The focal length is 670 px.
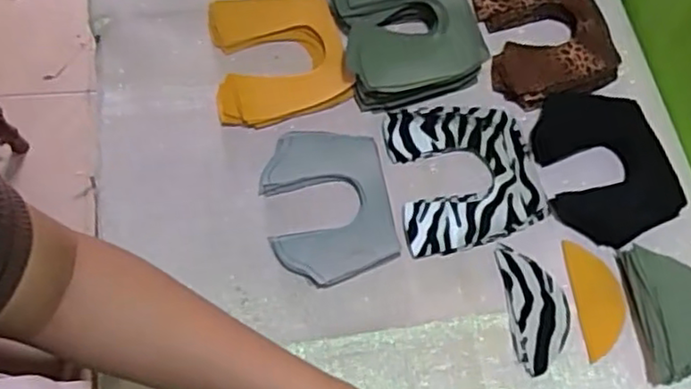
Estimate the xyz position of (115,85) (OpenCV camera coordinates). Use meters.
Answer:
(-0.238, -0.113, 0.692)

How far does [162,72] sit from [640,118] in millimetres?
498

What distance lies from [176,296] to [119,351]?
4.2 cm

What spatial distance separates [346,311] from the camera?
1.988 feet

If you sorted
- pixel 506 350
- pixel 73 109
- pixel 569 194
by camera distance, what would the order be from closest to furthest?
1. pixel 506 350
2. pixel 569 194
3. pixel 73 109

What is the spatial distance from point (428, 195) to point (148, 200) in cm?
26.9

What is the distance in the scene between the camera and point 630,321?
0.623 m

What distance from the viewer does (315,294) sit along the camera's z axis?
0.611 metres

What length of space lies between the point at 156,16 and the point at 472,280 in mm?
438

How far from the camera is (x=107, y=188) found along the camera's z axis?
0.637 metres

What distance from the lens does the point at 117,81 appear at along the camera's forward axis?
69.5 cm

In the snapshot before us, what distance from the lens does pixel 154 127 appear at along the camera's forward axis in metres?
0.677

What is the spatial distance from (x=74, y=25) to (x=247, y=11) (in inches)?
39.84

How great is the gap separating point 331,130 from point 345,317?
19.3cm

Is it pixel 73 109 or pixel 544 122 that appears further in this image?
pixel 73 109

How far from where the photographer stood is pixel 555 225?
0.657 m

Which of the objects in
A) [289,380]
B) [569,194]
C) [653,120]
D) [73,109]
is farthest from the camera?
[73,109]

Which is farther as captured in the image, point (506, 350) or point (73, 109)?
point (73, 109)

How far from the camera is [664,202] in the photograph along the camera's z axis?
0.656 m

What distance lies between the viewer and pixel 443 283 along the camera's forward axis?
0.624 metres

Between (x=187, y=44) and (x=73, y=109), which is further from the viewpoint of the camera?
(x=73, y=109)

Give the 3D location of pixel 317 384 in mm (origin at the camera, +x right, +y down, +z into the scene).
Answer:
(-16, 105, 369)

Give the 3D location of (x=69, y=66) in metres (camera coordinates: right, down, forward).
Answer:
(-0.627, -0.290, 1.518)
